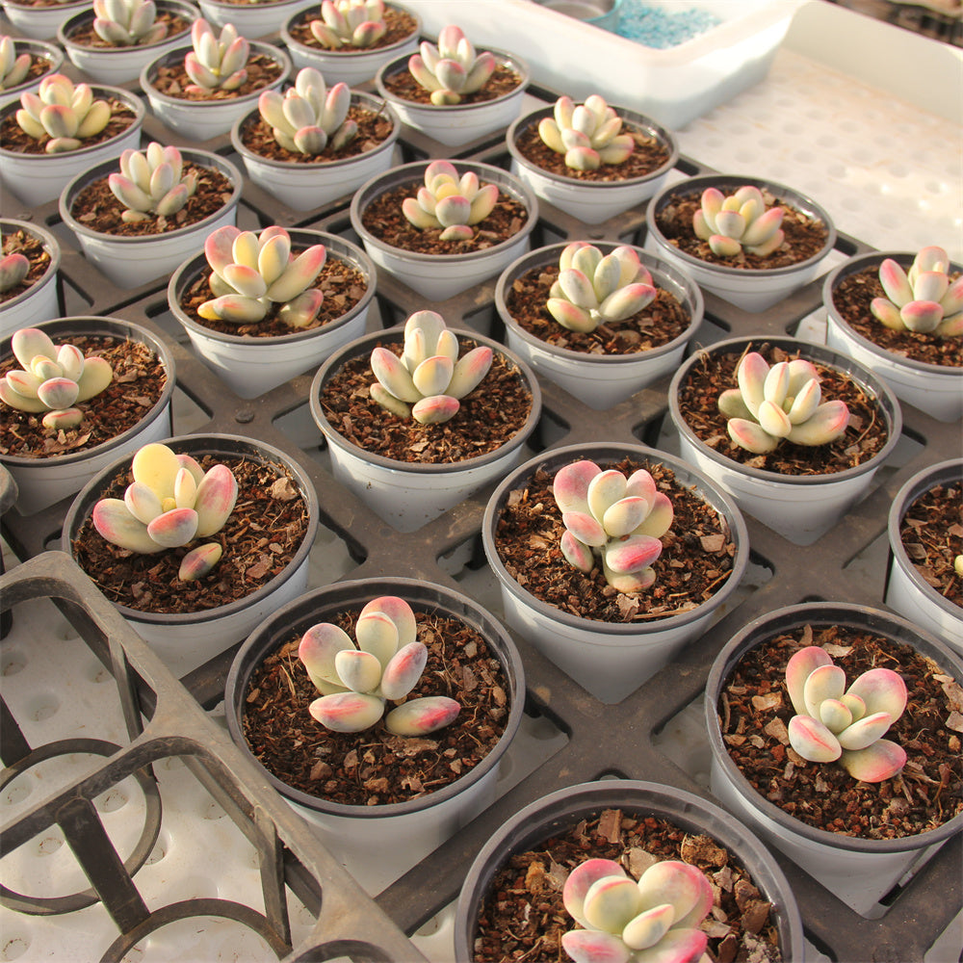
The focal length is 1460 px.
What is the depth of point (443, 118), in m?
0.77
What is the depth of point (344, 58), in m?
0.82
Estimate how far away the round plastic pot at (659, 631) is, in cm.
51.9
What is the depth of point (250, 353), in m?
0.61
